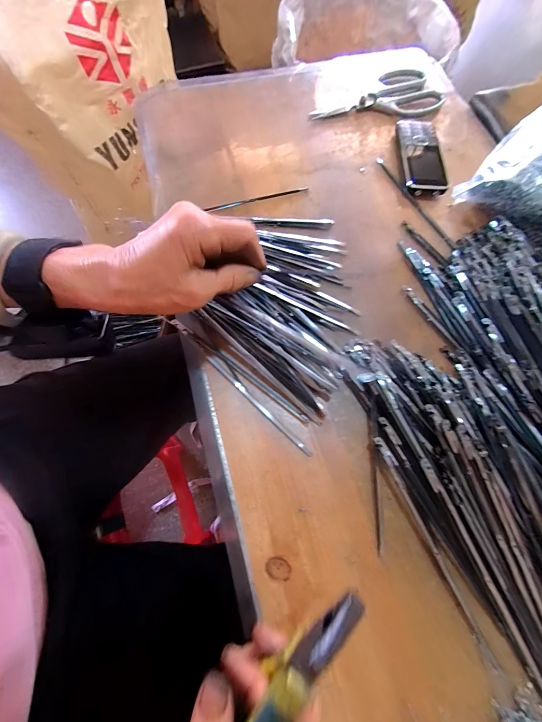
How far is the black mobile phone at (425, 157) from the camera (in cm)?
38.7
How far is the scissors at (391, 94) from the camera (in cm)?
42.3
